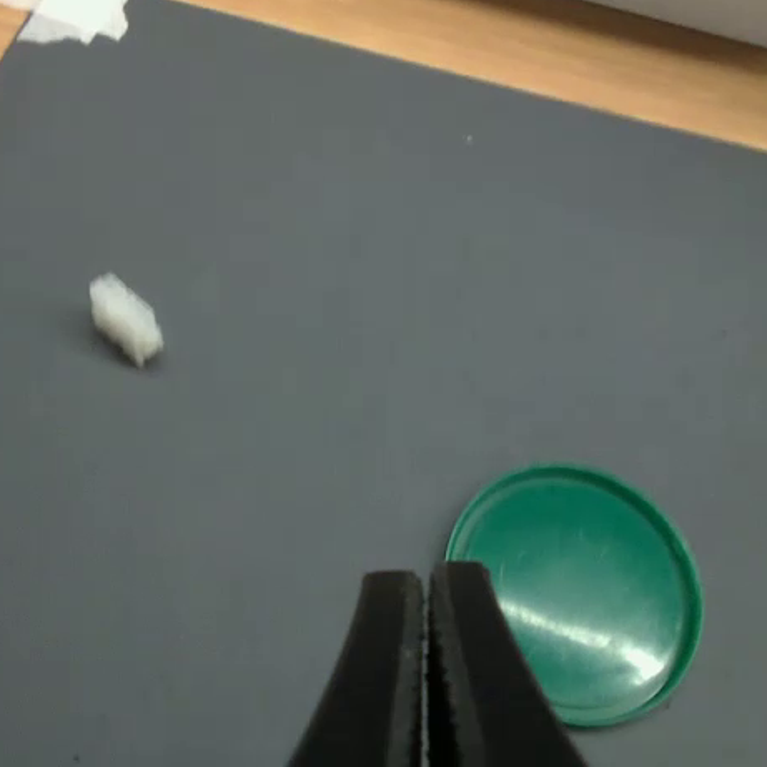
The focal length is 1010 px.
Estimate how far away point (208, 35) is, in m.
0.444
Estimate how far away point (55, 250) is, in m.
0.383
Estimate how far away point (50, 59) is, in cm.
42.9
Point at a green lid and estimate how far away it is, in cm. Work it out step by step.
Pixel: (593, 571)
Opposite edges: (511, 474), (668, 694)
Size in pixels = √((668 − 511)² + (694 − 474)²) = 270 px
True size ≈ 8.4 cm
Depth = focal length × true size ÷ size in pixels = 1010 × 8.4 ÷ 270 = 31.4 cm
